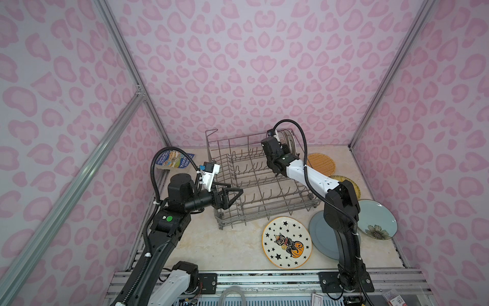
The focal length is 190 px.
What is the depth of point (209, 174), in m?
0.612
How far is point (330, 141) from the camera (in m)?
1.248
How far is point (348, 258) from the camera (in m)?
0.623
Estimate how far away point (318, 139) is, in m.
1.228
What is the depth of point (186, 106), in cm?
104.0
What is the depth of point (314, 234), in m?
0.860
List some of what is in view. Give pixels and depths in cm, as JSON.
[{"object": "grey metal frame post", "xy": [141, 88], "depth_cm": 92.0}, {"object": "cat and stars plate", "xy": [287, 244], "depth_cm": 83.7}]
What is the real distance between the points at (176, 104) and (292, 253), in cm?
93.6
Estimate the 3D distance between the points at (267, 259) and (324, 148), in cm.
77.2
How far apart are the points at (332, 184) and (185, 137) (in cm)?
95.0
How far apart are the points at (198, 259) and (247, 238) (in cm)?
22.8
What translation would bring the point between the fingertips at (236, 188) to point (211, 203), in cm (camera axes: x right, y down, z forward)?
-7.3, 4.2, -6.5
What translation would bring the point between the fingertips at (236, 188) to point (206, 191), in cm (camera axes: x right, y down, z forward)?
-9.0, 0.2, -7.0
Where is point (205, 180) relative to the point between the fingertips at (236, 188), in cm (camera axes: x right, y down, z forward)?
-9.3, -3.2, -6.1
